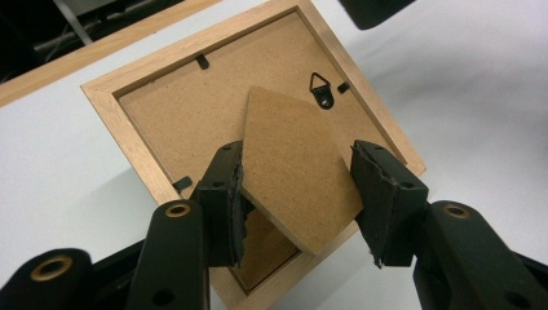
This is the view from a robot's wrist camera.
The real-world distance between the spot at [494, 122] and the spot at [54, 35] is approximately 209.5 cm.
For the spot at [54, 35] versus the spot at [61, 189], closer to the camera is the spot at [61, 189].
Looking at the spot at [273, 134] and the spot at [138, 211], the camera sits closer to the spot at [273, 134].
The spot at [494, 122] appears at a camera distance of 19.1 cm.
